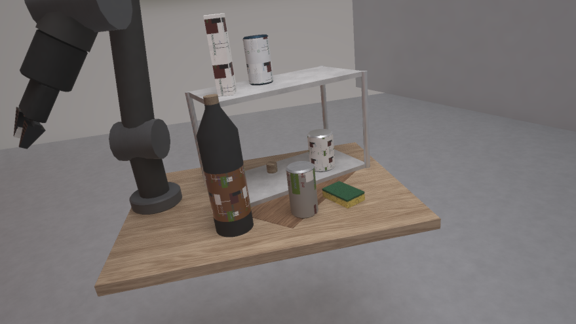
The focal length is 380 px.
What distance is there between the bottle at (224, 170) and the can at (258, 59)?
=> 33.2 cm.
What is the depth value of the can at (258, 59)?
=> 95.3 cm.
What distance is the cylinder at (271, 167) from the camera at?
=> 110.8 cm.
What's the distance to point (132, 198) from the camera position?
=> 100.6 cm.
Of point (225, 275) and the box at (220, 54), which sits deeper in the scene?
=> Point (225, 275).
